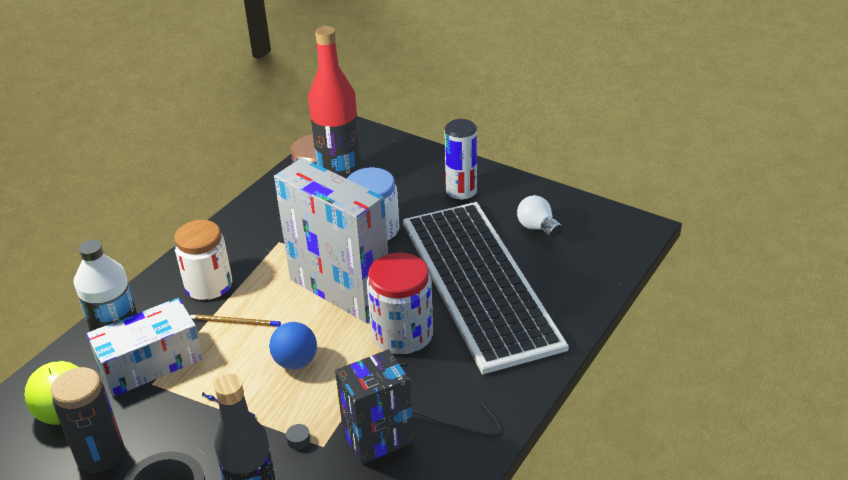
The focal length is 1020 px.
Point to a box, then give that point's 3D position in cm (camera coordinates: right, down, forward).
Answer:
[375,405], at (-5.9, 20.2, 124.4)

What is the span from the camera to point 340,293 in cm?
150.0

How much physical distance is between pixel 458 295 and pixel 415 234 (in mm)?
164

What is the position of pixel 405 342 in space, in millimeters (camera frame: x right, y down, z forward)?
(-26, 144, 1424)

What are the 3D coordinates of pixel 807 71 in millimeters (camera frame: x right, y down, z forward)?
(1291, -567, 3424)

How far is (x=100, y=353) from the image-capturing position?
1370 mm

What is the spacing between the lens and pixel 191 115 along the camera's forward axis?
3.34 m

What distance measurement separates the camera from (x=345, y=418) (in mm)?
1297

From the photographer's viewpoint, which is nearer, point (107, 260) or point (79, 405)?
point (79, 405)

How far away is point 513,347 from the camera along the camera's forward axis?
56.17 inches

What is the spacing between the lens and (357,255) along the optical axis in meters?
1.42

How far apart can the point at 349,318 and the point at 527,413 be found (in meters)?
0.31

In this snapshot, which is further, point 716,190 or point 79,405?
point 716,190

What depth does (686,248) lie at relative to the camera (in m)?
2.73

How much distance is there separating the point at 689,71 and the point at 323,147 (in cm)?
211.7

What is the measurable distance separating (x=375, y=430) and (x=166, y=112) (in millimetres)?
2323

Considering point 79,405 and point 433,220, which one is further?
point 433,220

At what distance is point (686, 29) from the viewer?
3.68 meters
